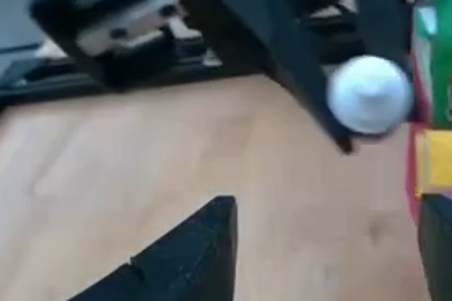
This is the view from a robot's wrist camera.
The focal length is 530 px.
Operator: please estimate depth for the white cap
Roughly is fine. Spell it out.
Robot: one hundred twenty-two millimetres
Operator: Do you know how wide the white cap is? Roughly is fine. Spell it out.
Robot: twenty millimetres
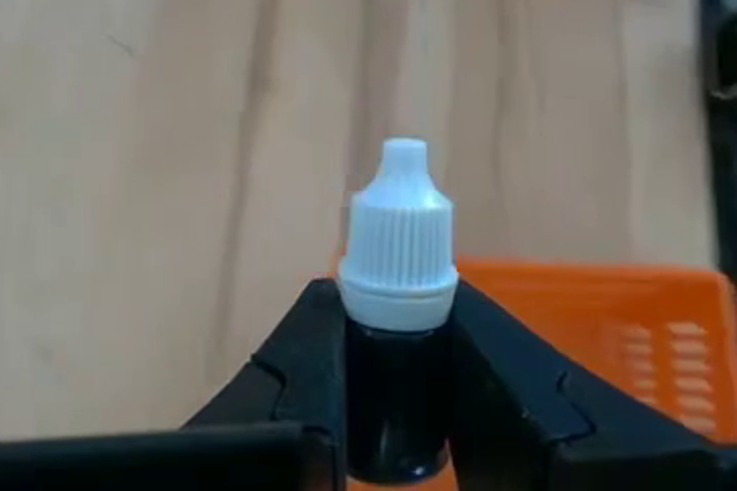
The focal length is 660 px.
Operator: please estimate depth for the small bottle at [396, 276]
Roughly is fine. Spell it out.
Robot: eighty-eight millimetres
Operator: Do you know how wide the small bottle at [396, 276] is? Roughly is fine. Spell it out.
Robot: fourteen millimetres
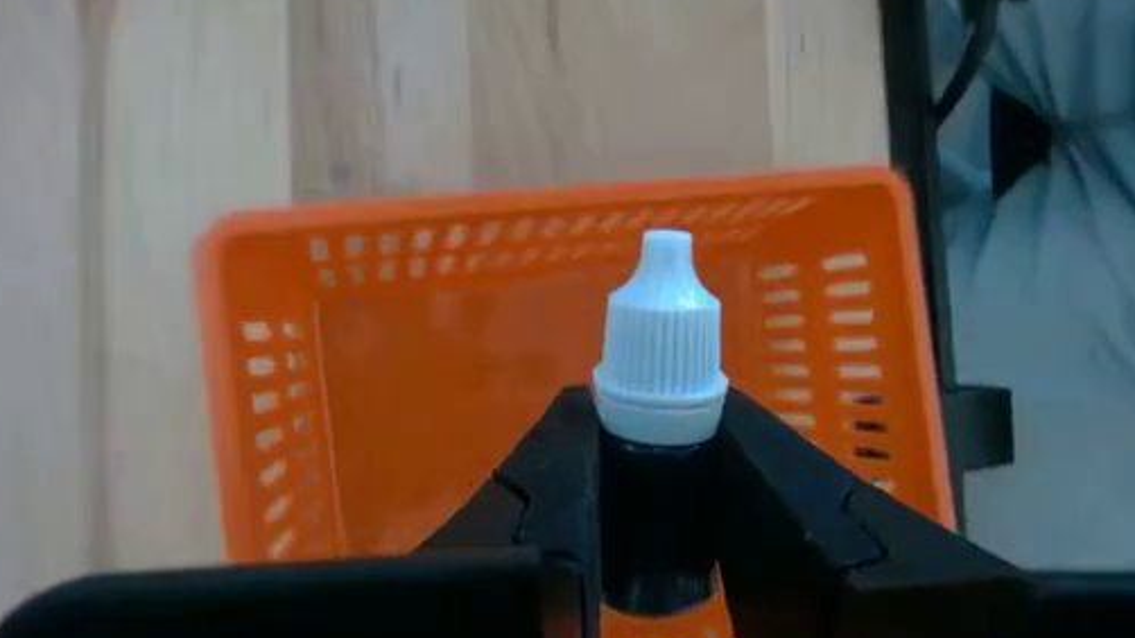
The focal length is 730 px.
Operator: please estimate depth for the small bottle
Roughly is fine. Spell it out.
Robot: eighty-eight millimetres
